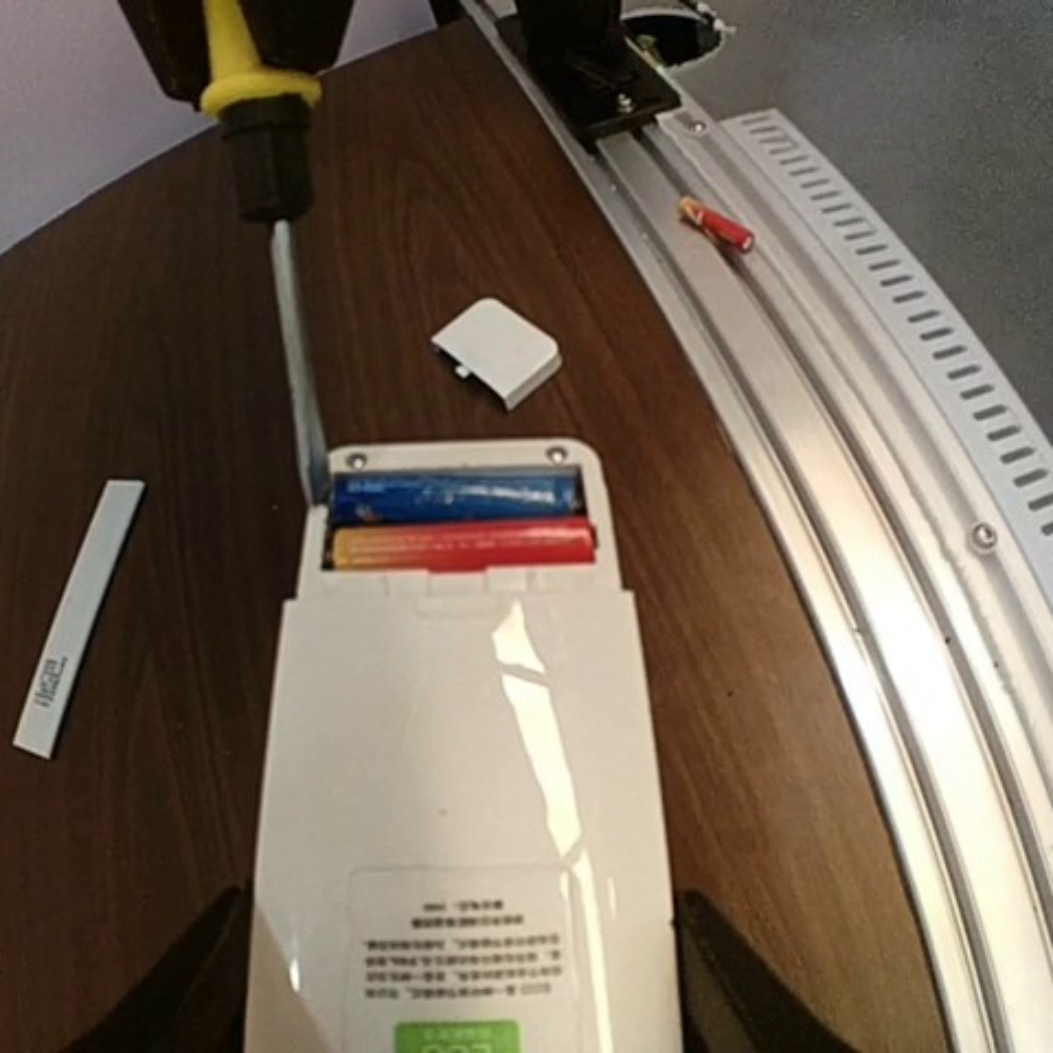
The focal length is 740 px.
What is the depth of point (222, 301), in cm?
41.7
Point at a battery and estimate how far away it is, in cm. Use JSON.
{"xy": [400, 494], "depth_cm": 12.7}
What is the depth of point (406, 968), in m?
0.073
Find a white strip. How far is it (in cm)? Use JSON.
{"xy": [44, 711], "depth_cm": 32.0}
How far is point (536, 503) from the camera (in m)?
0.128
